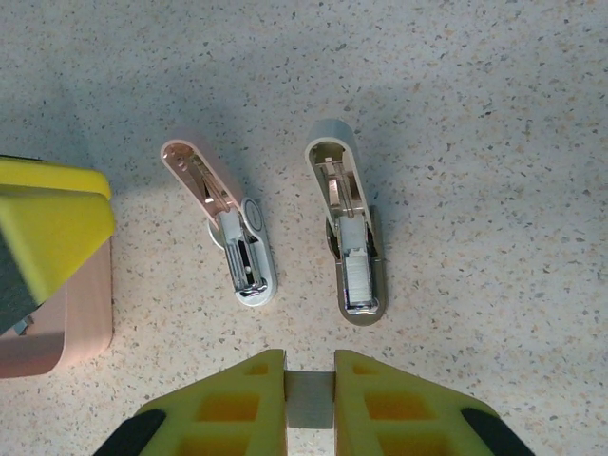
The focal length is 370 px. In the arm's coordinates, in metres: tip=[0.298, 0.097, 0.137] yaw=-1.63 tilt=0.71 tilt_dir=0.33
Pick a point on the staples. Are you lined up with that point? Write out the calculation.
Staples: at (310, 400)
Where the gripper would land, going straight down: (310, 370)
Gap right in the image ≈ 0.000 m
Gap up in the image ≈ -0.007 m
Image right, in the arm's axes = (cos(yaw), sin(yaw)) = (cos(-1.63), sin(-1.63)) = (-0.059, -0.998)
Image up, in the arm's axes = (-sin(yaw), cos(yaw)) = (0.998, -0.059)
Move = gap right × image right + gap up × image up = 0.000 × (-0.059, -0.998) + (-0.007) × (0.998, -0.059) = (-0.007, 0.000) m
Goal = tip + move = (0.298, 0.097) + (-0.007, 0.000) = (0.291, 0.097) m
Length of the move = √((-0.007)² + 0.000²) = 0.007 m
Lined up (within 0.02 m)? 0.007 < 0.02, so yes
